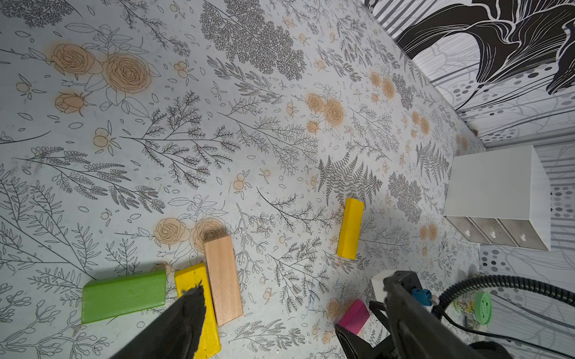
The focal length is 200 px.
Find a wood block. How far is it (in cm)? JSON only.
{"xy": [218, 248], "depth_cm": 22.9}
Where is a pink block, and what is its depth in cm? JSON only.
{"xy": [356, 317], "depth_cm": 32.5}
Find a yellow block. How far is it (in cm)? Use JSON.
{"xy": [354, 206], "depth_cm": 33.7}
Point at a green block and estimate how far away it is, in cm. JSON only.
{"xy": [118, 296], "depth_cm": 18.5}
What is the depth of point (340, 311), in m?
0.33
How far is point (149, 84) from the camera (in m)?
0.22
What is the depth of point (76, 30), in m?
0.19
